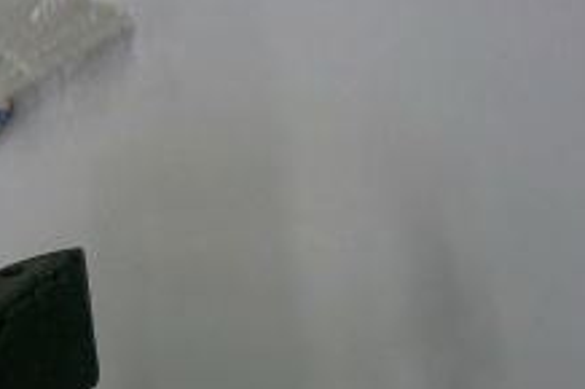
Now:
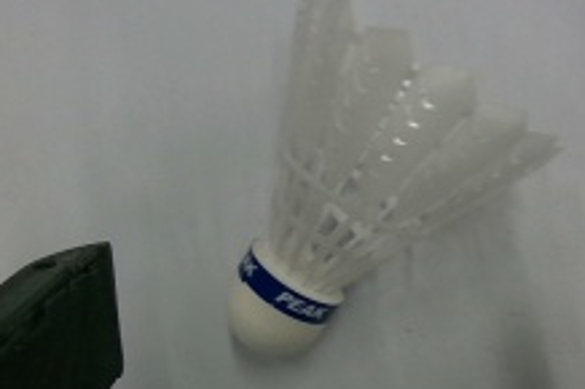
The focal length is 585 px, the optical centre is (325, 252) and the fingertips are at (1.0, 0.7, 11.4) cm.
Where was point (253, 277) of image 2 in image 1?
out of view
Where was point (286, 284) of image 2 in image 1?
out of view
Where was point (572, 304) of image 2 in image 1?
[162, 123]
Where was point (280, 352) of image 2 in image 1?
out of view
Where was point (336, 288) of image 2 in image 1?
[3, 98]
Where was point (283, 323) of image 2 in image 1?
out of view
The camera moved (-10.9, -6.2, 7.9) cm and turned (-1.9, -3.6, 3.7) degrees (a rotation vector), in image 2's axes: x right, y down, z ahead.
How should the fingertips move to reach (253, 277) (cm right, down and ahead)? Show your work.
In image 1: out of view, so can't triangulate
Depth by eye: about 13.2 cm
Right of the camera = (x - centre x) * depth / focal length = (253 - 325) * 13.2 / 585 = -1.6 cm
Down from the camera = (y - centre y) * depth / focal length = (277 - 252) * 13.2 / 585 = 0.6 cm
Offset = (right, down, depth) - fingertips = (-1.6, 0.6, 13.2) - (1.0, 0.7, 11.4) = (-2.6, -0.1, 1.8) cm
Would the fingertips close on that exact spot? no
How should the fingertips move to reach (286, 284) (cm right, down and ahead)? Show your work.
In image 1: out of view, so can't triangulate
Depth by eye: about 13.0 cm
Right of the camera = (x - centre x) * depth / focal length = (286 - 325) * 13.0 / 585 = -0.9 cm
Down from the camera = (y - centre y) * depth / focal length = (284 - 252) * 13.0 / 585 = 0.7 cm
Offset = (right, down, depth) - fingertips = (-0.9, 0.7, 13.0) - (1.0, 0.7, 11.4) = (-1.9, 0.0, 1.6) cm
Would the fingertips close on that exact spot? no
